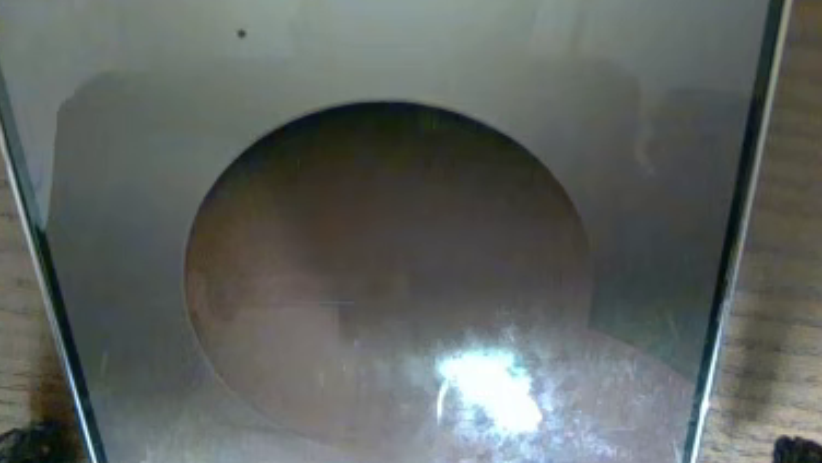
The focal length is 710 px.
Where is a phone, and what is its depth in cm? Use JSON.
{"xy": [377, 57], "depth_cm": 7.5}
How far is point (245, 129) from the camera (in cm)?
7.8
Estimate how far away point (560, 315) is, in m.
0.09
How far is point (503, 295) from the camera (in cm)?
8.8
